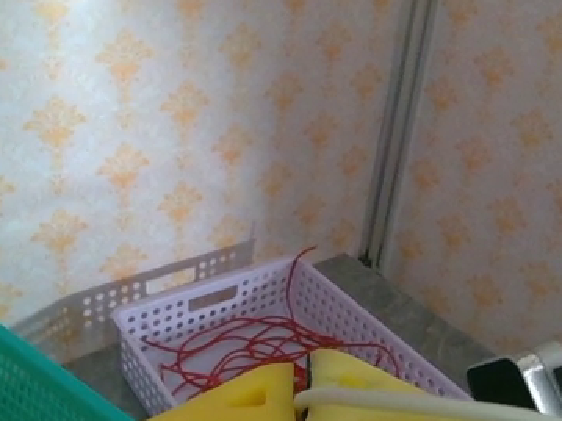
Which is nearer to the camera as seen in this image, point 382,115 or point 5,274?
point 5,274

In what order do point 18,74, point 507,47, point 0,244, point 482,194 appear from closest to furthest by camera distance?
point 18,74 < point 0,244 < point 507,47 < point 482,194

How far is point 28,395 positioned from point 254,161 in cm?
36.8

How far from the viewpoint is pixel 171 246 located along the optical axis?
2.519 feet

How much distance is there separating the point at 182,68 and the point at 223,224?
225 millimetres

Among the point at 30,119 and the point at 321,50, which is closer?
the point at 30,119

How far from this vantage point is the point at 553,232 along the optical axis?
76.6 centimetres

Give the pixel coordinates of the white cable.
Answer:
[470, 407]

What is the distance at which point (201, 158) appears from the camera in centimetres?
73.5

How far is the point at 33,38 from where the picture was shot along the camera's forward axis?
1.818 ft

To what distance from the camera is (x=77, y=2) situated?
0.562 m

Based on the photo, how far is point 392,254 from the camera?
99.7 centimetres

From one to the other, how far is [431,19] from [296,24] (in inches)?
8.24

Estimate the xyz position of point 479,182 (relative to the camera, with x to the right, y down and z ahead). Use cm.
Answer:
(27.2, -3.9, 83.2)

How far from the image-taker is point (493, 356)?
80.9 cm

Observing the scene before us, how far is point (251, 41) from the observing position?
0.702 m

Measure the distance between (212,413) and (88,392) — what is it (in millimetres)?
512

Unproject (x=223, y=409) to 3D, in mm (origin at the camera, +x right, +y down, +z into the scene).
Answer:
(-7, 24, 77)
